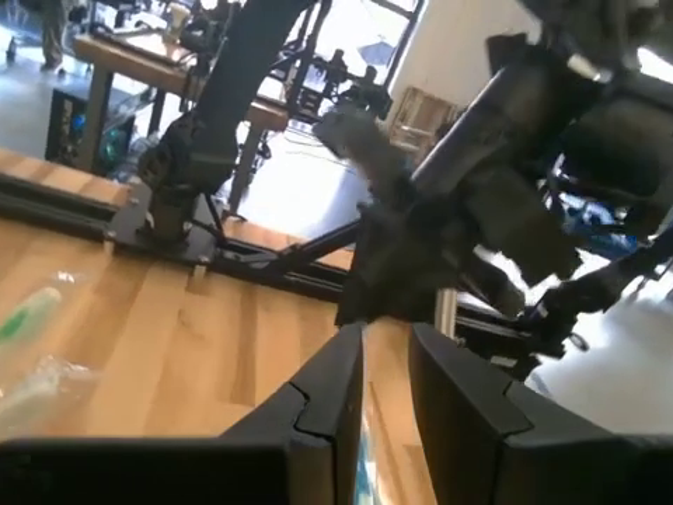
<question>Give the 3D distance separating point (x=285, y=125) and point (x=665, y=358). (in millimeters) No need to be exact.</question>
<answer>3684 mm</answer>
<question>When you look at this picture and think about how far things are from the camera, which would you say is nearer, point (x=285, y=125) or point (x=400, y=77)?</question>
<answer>Point (x=285, y=125)</answer>
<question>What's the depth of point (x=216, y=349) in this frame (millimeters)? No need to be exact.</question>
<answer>461 mm</answer>
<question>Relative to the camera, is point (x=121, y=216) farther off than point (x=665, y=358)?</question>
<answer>No</answer>
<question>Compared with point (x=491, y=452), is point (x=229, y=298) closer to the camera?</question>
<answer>No</answer>
